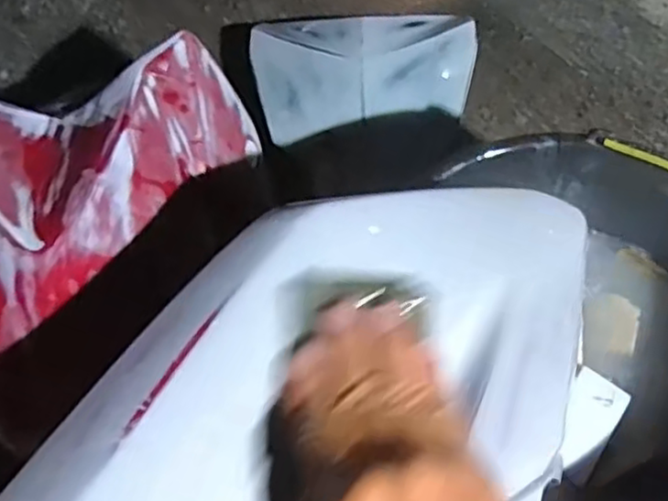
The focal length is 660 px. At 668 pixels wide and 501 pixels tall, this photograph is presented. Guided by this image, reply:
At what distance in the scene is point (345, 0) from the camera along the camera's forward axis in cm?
81.1

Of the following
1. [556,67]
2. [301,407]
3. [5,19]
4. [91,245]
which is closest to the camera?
[301,407]

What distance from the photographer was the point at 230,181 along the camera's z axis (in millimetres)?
542

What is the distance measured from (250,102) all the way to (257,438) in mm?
434

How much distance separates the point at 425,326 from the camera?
1.138 feet

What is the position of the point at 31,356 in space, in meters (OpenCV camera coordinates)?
(-0.181, 0.064, 0.446)

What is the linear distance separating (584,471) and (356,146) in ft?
1.183

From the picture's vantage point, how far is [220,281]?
1.145 feet

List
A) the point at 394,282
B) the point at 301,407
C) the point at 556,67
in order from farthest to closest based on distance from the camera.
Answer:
the point at 556,67, the point at 394,282, the point at 301,407

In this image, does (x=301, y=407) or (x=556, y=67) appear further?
(x=556, y=67)

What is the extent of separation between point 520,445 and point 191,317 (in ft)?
0.584

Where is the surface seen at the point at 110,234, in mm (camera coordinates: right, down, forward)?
(-141, -11, 457)

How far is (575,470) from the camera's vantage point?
410mm

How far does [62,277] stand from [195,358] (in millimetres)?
163

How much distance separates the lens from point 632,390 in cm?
43.2

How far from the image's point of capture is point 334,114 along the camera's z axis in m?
0.632

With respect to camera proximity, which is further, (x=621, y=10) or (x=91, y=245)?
(x=621, y=10)

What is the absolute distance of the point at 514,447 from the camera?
0.335 metres

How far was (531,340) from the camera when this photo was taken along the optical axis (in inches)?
14.21

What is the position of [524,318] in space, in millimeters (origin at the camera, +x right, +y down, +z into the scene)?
(108, 39, 366)

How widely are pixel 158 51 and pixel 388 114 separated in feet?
0.726

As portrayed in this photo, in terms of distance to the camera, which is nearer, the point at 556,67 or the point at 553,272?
the point at 553,272

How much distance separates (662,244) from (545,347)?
16.1 cm
